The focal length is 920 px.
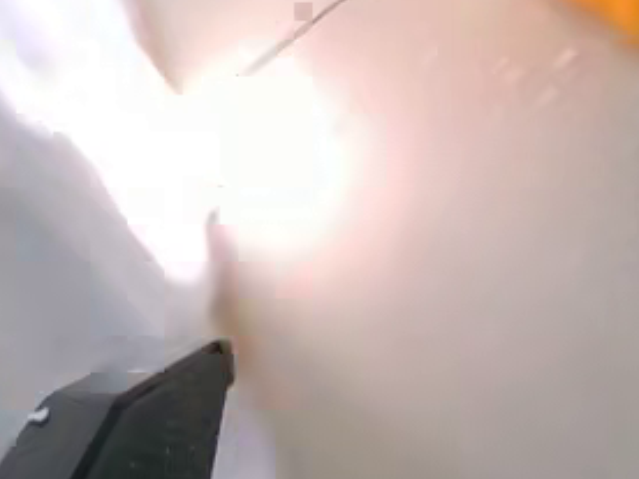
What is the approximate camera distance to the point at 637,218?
0.942 ft

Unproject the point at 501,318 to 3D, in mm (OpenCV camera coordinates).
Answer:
(58, 25, 286)

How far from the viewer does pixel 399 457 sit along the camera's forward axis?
0.908 ft

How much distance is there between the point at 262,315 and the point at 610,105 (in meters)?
0.14

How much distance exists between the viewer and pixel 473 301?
0.952 ft

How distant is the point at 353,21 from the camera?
1.143 feet

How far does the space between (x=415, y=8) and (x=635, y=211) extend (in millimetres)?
116

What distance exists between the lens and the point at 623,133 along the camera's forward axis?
301mm

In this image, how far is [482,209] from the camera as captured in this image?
11.90 inches

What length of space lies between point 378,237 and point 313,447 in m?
0.07

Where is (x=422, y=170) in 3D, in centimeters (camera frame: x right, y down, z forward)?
(3.6, -2.4, 31.4)

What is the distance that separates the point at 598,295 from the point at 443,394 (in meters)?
0.06

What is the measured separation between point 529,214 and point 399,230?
43 millimetres

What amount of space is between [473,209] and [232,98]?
0.331 feet

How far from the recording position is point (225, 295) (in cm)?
31.2

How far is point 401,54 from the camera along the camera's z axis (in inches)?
13.25

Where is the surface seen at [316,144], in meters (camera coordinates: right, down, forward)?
(0.000, -0.033, 0.328)

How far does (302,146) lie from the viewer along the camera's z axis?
0.33 meters
